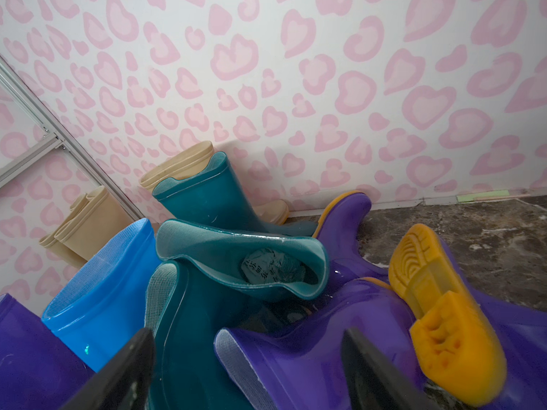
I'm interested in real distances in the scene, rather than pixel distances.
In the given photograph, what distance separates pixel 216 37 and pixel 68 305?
0.450 m

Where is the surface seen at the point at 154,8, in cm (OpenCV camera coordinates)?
(-22.2, -33.9, 41.8)

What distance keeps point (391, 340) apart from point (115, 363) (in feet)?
0.899

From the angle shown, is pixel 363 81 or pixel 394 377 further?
pixel 363 81

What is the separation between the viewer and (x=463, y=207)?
507 mm

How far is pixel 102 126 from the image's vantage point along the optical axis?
62.3 cm

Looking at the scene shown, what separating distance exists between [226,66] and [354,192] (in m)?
0.349

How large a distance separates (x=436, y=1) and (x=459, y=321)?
381 millimetres

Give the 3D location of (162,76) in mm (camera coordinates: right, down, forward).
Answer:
(-247, -263, 499)

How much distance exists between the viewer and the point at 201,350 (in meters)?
0.232

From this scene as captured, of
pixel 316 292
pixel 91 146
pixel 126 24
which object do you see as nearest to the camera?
pixel 316 292

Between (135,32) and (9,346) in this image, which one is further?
(135,32)

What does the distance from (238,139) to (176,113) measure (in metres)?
0.161

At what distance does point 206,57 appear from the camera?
0.459 meters

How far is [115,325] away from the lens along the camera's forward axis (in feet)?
0.621

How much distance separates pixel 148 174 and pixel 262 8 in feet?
1.179

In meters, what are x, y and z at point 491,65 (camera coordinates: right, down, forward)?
(0.316, -0.192, 0.395)

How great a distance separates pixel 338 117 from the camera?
0.490 metres

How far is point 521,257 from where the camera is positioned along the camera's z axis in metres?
0.420

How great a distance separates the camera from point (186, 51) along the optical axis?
45.8cm

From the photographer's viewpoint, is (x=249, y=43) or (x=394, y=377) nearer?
(x=394, y=377)

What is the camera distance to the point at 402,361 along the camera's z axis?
0.253 meters

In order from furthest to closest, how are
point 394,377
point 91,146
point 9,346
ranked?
point 91,146, point 9,346, point 394,377
